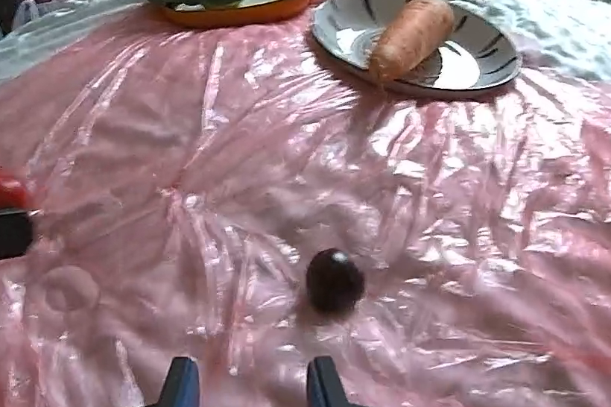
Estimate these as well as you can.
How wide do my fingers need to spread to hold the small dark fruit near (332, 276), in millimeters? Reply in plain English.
The width of the small dark fruit near (332, 276) is 27 millimeters.
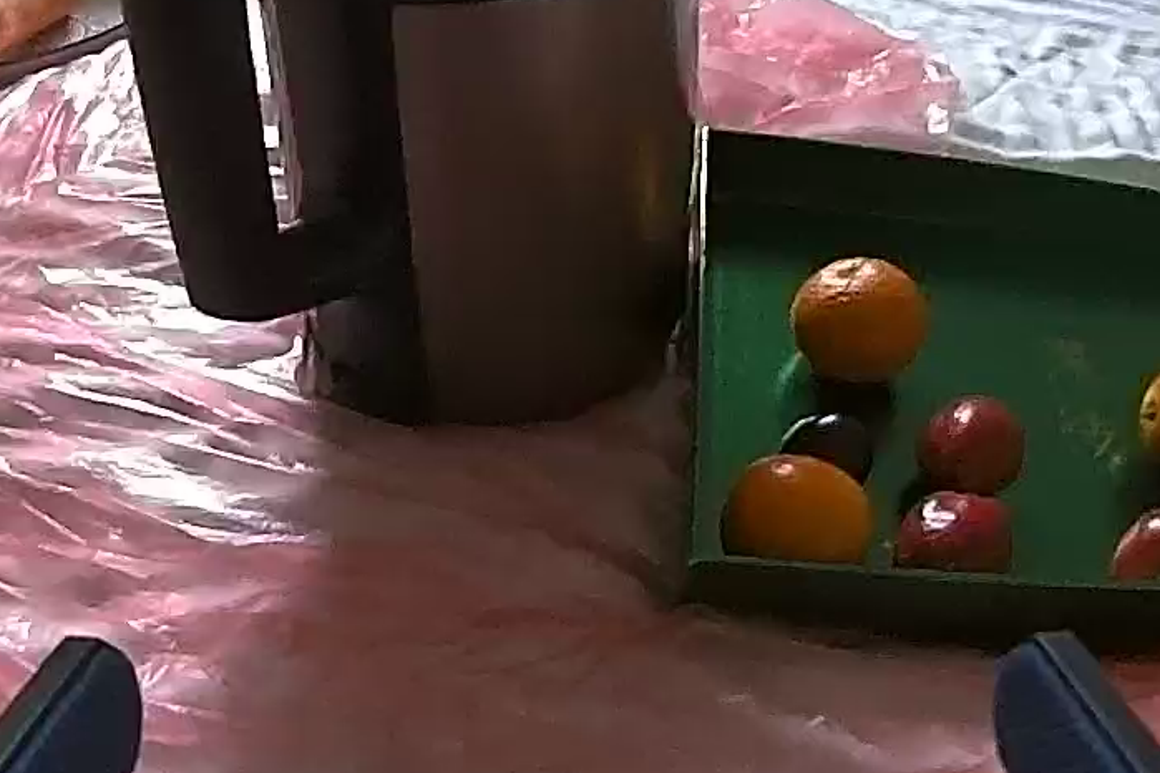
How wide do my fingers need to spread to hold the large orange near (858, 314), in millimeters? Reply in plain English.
The width of the large orange near (858, 314) is 45 millimeters.
